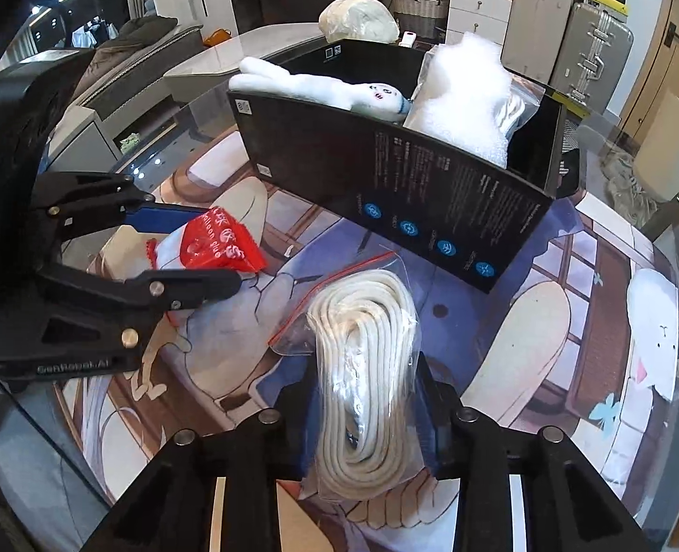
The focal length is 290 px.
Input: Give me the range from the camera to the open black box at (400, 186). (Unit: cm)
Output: I'd estimate 12 centimeters.
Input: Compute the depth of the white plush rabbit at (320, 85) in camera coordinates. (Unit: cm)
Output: The white plush rabbit at (320, 85) sits about 14 centimeters away.
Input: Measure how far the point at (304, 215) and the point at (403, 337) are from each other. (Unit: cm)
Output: It comes to 10 centimeters.
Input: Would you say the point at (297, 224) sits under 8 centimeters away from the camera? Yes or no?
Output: No.
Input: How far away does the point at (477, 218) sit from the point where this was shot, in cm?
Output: Roughly 11 centimeters.
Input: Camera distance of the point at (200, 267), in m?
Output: I'd estimate 0.14 meters.
